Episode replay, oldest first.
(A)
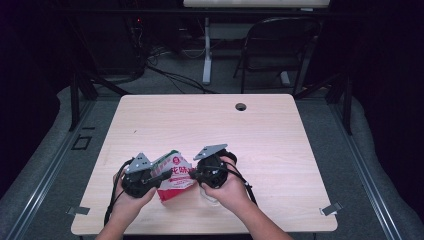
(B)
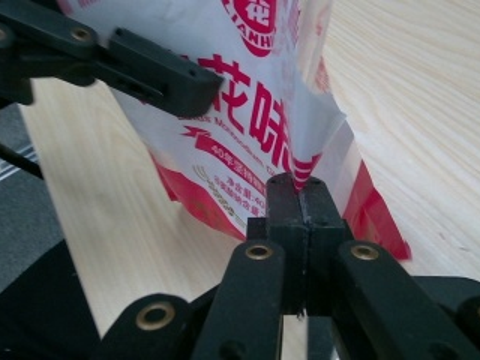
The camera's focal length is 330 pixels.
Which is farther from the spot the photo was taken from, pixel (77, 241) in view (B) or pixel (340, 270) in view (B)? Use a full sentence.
As for pixel (77, 241) in view (B) and pixel (340, 270) in view (B), the farther away is pixel (77, 241) in view (B).
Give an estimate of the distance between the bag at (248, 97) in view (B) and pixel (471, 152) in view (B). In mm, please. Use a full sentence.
The distance from the bag at (248, 97) in view (B) to pixel (471, 152) in view (B) is 190 millimetres.
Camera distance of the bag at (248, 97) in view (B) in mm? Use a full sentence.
The distance between the lens and the bag at (248, 97) in view (B) is 124 millimetres.
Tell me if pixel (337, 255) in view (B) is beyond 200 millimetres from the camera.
no
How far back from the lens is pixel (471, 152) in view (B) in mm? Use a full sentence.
From where the picture was taken, pixel (471, 152) in view (B) is about 220 millimetres away.
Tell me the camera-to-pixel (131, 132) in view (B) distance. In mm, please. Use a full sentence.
The camera is separated from pixel (131, 132) in view (B) by 300 millimetres.
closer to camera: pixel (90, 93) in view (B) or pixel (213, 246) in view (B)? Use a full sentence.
Between pixel (90, 93) in view (B) and pixel (213, 246) in view (B), the one closer to the camera is pixel (213, 246) in view (B).
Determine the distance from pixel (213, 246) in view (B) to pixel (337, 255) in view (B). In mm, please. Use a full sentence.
distance from pixel (213, 246) in view (B) to pixel (337, 255) in view (B) is roughly 167 millimetres
